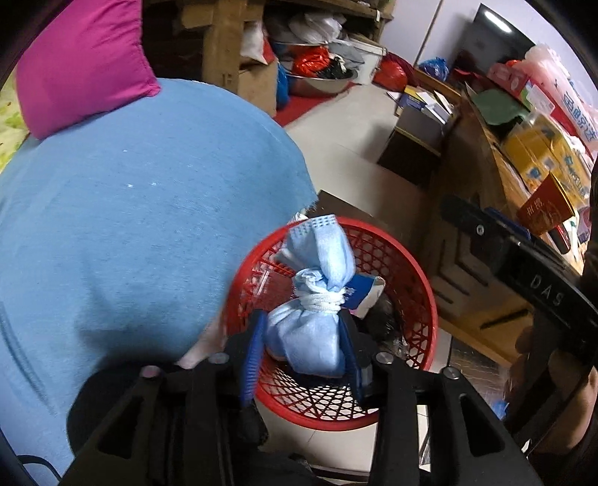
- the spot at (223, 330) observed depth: 8 inches
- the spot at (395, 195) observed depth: 32 inches
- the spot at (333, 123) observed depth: 39 inches
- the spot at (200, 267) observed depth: 7 inches
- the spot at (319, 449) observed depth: 17 inches
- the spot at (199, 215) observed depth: 8 inches
